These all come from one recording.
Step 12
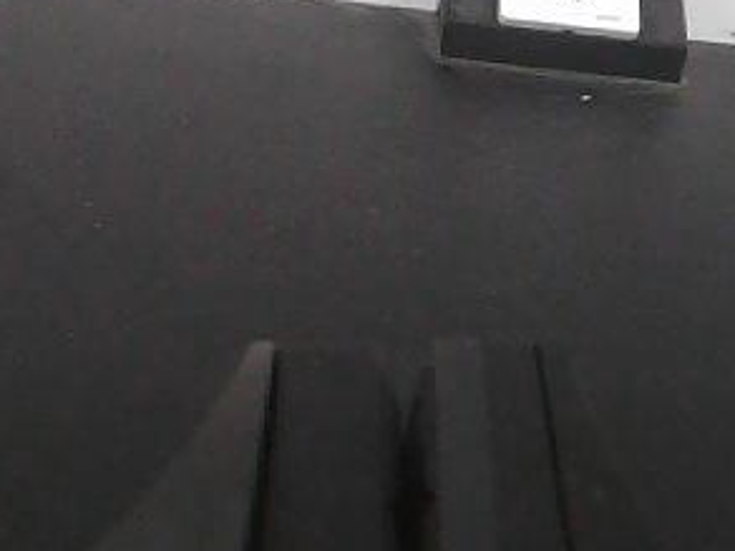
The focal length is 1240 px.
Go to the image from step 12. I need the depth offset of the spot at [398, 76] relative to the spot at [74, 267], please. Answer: Approx. 213 millimeters
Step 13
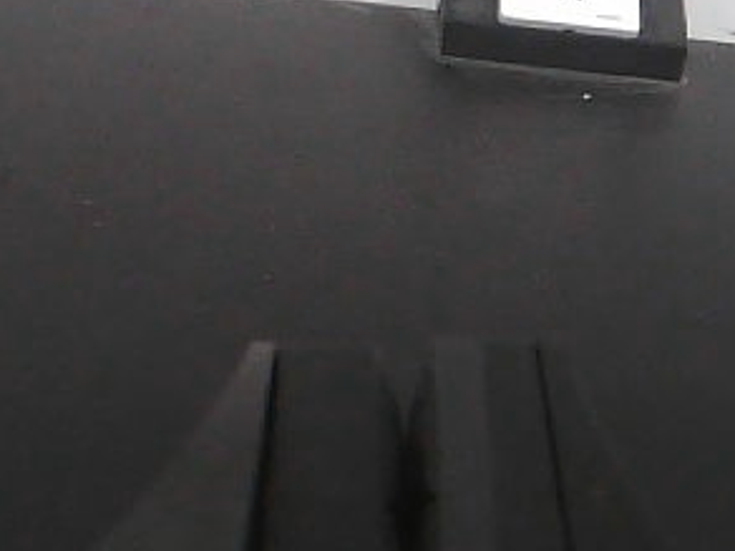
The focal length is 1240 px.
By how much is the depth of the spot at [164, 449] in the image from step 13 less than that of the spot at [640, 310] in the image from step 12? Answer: 104 millimeters
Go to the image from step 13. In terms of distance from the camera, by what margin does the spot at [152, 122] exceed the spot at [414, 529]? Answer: Approx. 501 millimeters
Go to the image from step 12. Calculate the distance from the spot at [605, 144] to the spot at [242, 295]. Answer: Approx. 247 millimeters
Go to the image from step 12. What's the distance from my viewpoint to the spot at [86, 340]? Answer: Approx. 433 millimeters
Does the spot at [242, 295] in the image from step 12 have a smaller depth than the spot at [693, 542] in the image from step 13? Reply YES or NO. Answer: NO
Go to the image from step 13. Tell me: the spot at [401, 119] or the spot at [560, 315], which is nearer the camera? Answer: The spot at [560, 315]
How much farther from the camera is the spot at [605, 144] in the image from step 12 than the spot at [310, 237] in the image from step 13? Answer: 121 millimeters
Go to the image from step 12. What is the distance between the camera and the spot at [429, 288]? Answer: Approx. 490 millimeters
